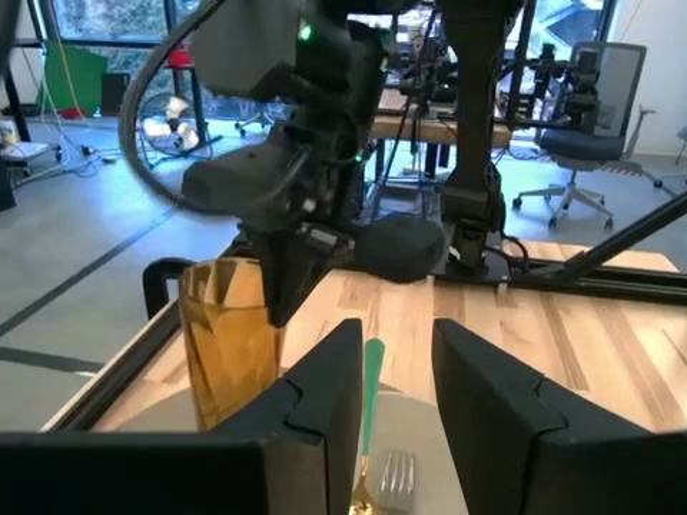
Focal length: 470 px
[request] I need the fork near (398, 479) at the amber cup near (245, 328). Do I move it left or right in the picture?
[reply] left
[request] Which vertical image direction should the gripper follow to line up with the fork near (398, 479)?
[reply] down
